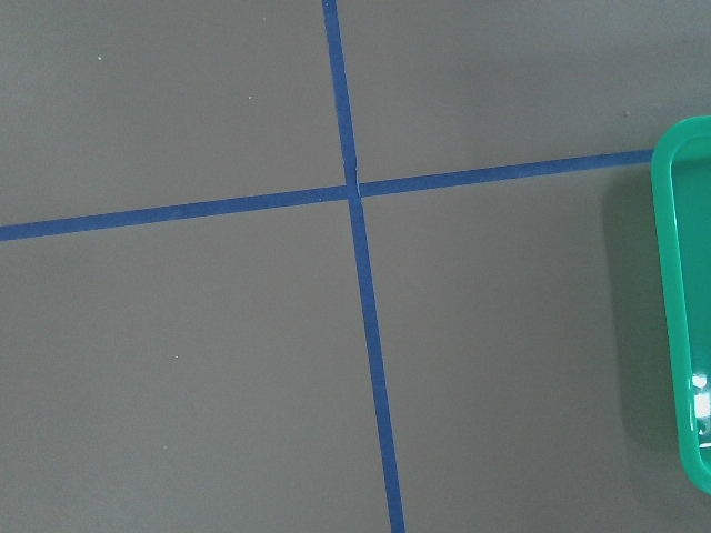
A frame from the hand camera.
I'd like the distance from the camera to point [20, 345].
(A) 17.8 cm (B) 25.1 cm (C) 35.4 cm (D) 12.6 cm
(C) 35.4 cm

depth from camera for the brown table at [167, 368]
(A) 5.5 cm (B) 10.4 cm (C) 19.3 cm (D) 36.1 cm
(D) 36.1 cm

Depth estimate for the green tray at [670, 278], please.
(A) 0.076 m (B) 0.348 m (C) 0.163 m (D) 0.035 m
(B) 0.348 m

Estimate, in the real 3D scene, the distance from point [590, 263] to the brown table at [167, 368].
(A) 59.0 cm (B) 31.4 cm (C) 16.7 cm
(B) 31.4 cm

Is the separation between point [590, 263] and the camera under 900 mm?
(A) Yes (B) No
(A) Yes

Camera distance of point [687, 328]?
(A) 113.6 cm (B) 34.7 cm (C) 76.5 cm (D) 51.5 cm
(B) 34.7 cm

